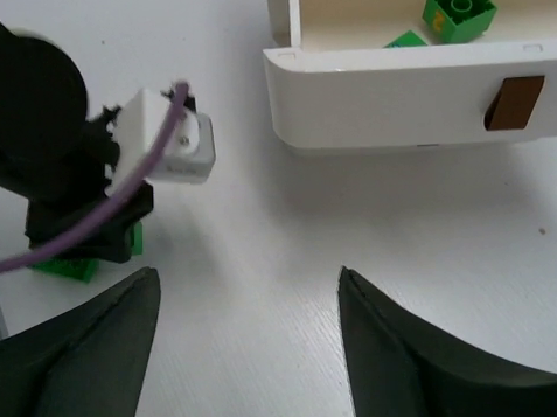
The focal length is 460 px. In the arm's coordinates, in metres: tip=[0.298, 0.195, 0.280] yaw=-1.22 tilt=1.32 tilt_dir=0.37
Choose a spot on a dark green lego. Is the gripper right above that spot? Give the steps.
Dark green lego: at (458, 14)
Spot straight below the gripper: (283, 377)
Offset right in the image ≈ 0.122 m
Offset up in the image ≈ 0.200 m
Image right, in the arm's axes = (cos(yaw), sin(yaw)) = (cos(-1.22), sin(-1.22)) = (0.344, -0.939)
Image up, in the arm's axes = (-sin(yaw), cos(yaw)) = (0.939, 0.344)
Move = offset right * image right + offset up * image up = 0.122 * (0.344, -0.939) + 0.200 * (0.939, 0.344) = (0.230, -0.046) m
Target = tip + move = (0.298, 0.195) + (0.230, -0.046) = (0.528, 0.149) m
Distance to move = sqrt(0.230^2 + (-0.046)^2) = 0.235 m
Lined up (within 0.02 m)? 0.235 >= 0.02, so no
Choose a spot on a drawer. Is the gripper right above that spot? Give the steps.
Drawer: at (403, 98)
Spot straight below the gripper: (283, 377)
Offset right in the image ≈ 0.075 m
Offset up in the image ≈ 0.120 m
Image right, in the arm's axes = (cos(yaw), sin(yaw)) = (cos(-1.22), sin(-1.22)) = (0.344, -0.939)
Image up, in the arm's axes = (-sin(yaw), cos(yaw)) = (0.939, 0.344)
Move = offset right * image right + offset up * image up = 0.075 * (0.344, -0.939) + 0.120 * (0.939, 0.344) = (0.138, -0.029) m
Target = tip + move = (0.298, 0.195) + (0.138, -0.029) = (0.436, 0.166) m
Distance to move = sqrt(0.138^2 + (-0.029)^2) = 0.141 m
Lined up (within 0.02 m)? 0.141 >= 0.02, so no
